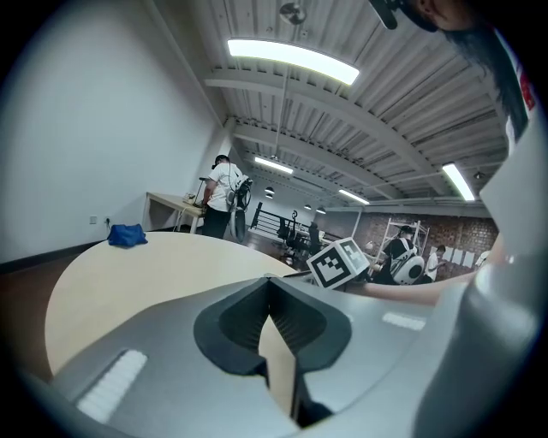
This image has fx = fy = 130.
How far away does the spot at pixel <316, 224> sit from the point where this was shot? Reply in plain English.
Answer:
Measured from the camera, the spot at pixel <316, 224> is 3.41 m away.
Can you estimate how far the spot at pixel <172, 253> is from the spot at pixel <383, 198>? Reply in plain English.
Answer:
The actual distance between the spot at pixel <383, 198> and the spot at pixel <172, 253> is close to 5.13 m.
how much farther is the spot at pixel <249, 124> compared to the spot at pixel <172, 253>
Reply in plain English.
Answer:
The range offset of the spot at pixel <249, 124> beyond the spot at pixel <172, 253> is 2.29 m.
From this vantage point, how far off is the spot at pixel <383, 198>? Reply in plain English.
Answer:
The camera depth at the spot at pixel <383, 198> is 3.45 m.
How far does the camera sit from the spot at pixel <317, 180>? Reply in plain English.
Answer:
The camera is separated from the spot at pixel <317, 180> by 4.45 m.
